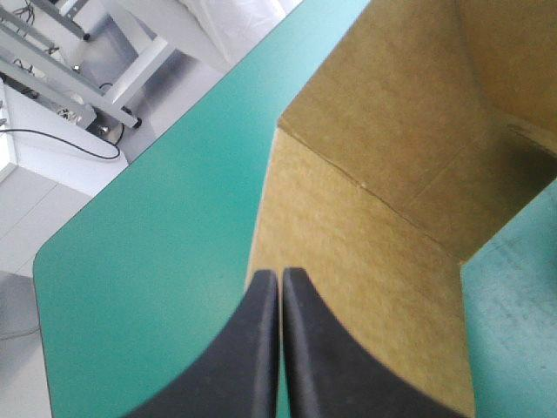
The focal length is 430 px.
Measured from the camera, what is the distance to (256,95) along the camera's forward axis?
0.540 meters

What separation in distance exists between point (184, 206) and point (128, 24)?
88.63 inches

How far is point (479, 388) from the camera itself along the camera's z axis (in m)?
0.311

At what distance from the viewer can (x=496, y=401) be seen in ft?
0.996

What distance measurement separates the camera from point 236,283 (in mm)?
448

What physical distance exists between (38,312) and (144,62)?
166.2 cm

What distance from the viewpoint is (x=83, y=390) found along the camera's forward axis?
1.617 ft

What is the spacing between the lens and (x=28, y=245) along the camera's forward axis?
57.39 inches

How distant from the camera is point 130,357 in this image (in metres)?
0.479

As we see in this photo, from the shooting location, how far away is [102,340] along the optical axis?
0.510m

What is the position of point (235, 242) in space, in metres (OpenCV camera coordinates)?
(-0.043, 0.060, 0.469)

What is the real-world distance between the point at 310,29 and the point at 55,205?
3.915 ft

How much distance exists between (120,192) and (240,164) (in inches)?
7.88

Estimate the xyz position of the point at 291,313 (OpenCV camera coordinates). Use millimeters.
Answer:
(4, 27, 92)

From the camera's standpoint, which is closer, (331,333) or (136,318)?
(331,333)

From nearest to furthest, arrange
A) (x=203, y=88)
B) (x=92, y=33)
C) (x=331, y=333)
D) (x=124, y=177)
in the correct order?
(x=331, y=333) → (x=124, y=177) → (x=203, y=88) → (x=92, y=33)

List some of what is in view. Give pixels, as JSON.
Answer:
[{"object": "point", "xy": [280, 277]}]

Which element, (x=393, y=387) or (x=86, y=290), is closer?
(x=393, y=387)
